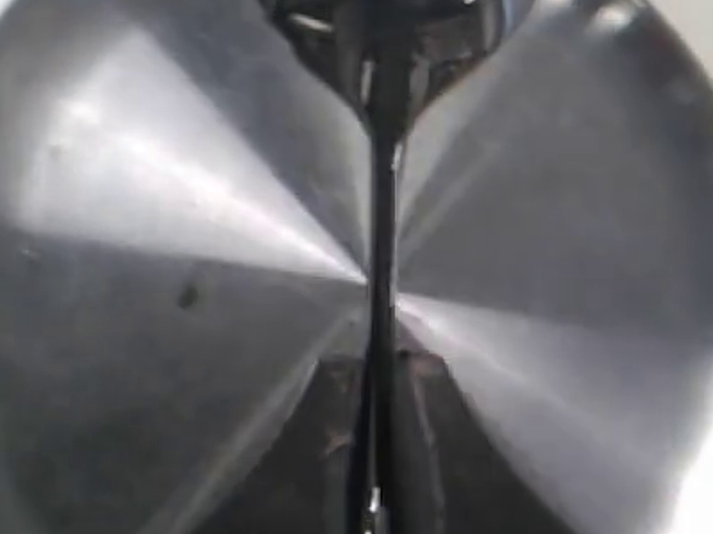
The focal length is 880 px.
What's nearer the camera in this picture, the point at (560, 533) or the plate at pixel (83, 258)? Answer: The point at (560, 533).
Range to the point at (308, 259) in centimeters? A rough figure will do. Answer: 26 cm.
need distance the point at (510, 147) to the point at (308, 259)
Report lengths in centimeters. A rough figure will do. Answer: 7 cm.
